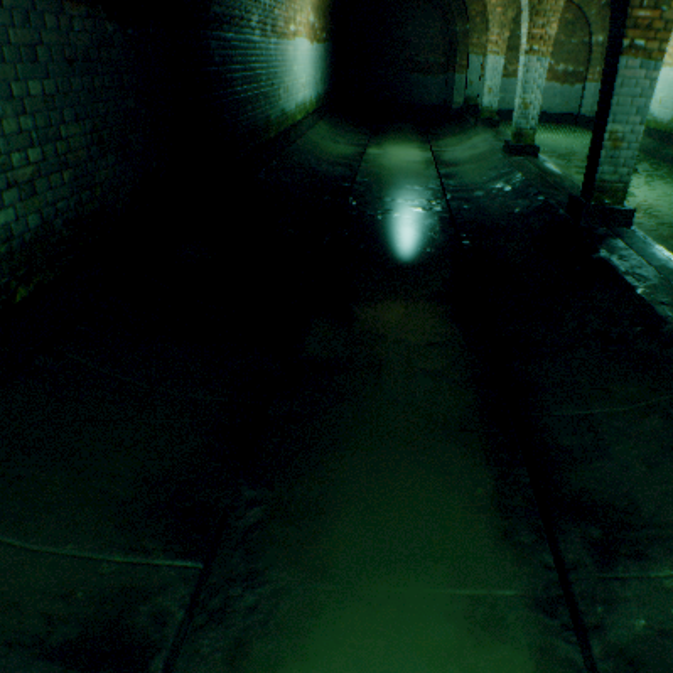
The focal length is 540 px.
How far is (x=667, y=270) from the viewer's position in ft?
15.8

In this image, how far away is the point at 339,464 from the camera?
3.24 meters

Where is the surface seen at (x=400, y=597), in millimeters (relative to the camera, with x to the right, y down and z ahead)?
(309, 1189, 2432)

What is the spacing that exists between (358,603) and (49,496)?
1.54 meters

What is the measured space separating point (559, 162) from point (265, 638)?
1233 centimetres

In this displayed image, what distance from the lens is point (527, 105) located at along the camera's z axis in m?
10.2

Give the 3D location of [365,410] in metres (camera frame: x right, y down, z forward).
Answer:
(0.23, 0.51, 3.72)

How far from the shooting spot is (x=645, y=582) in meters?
2.25

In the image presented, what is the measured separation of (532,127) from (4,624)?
36.0ft

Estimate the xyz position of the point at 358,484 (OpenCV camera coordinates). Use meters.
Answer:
(0.15, 0.85, 3.08)

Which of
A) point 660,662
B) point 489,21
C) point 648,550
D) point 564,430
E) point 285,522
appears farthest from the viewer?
point 489,21

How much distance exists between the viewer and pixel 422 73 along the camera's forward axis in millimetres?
19192

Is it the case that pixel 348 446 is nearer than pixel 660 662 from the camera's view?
No

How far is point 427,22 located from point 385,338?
700 inches

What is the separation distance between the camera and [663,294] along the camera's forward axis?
4.31m

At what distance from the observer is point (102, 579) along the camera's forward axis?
8.02ft

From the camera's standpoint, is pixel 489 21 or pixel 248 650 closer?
pixel 248 650

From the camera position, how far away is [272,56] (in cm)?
958

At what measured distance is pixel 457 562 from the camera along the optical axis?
2.58m

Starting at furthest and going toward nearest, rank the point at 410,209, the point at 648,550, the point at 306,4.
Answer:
the point at 306,4 → the point at 410,209 → the point at 648,550

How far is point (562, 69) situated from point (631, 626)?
68.3ft

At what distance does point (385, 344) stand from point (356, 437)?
49.7 inches

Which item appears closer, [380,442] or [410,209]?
[380,442]
